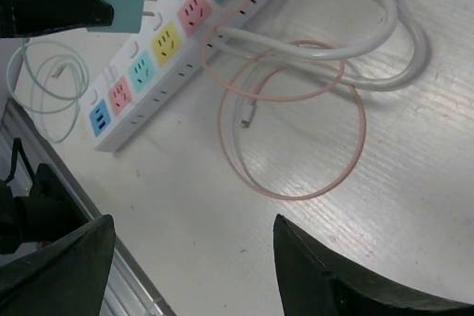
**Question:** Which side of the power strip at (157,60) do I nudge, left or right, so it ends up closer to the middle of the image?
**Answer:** left

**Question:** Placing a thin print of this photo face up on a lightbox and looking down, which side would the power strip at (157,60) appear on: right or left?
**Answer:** left

